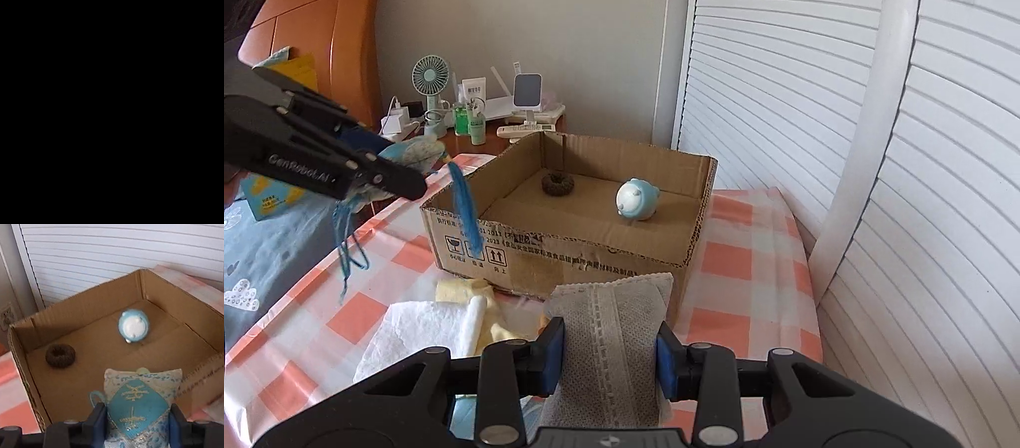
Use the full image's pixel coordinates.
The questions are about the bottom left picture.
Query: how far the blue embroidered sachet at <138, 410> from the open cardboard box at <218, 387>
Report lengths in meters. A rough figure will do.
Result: roughly 0.21 meters
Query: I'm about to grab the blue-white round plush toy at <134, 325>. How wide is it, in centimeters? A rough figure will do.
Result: roughly 5 centimeters
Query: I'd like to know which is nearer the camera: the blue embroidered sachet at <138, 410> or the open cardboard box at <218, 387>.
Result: the blue embroidered sachet
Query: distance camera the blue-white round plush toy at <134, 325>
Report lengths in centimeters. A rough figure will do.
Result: roughly 39 centimeters
